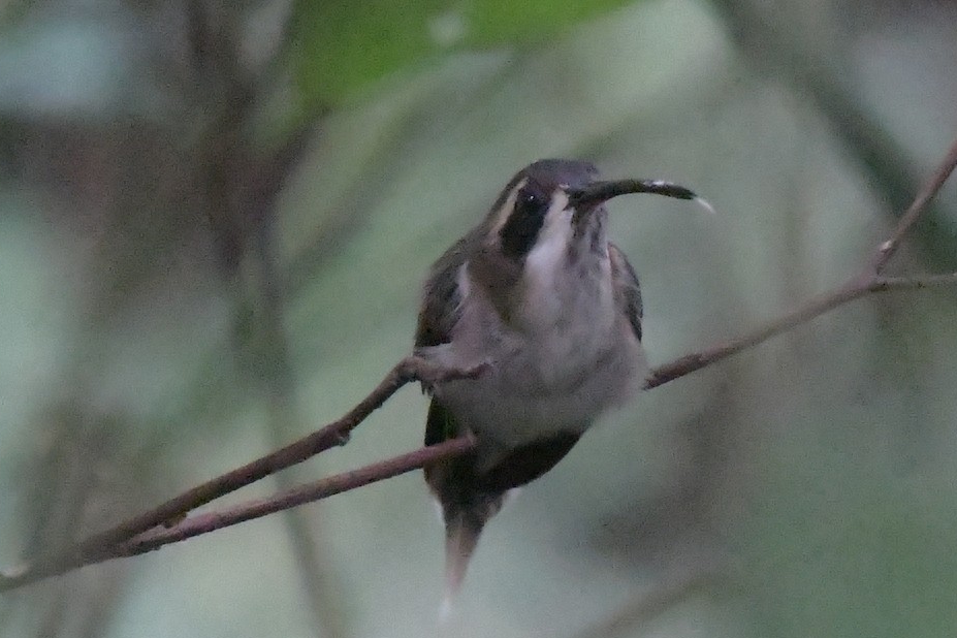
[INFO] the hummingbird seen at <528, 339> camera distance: 0.329 m
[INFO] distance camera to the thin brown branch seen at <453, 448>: 0.293 m
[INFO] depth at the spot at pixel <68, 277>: 0.422 m
